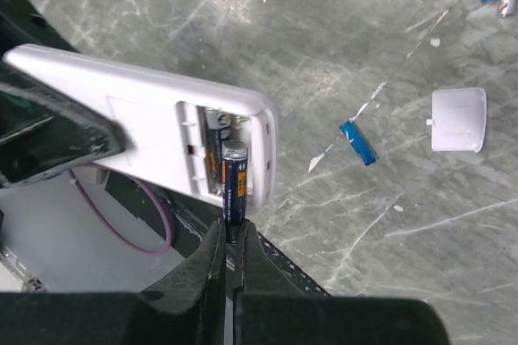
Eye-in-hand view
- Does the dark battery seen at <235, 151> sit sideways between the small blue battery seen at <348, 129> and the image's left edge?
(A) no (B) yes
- (B)
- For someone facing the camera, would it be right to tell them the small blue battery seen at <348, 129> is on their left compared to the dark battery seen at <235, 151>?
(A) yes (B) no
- (A)
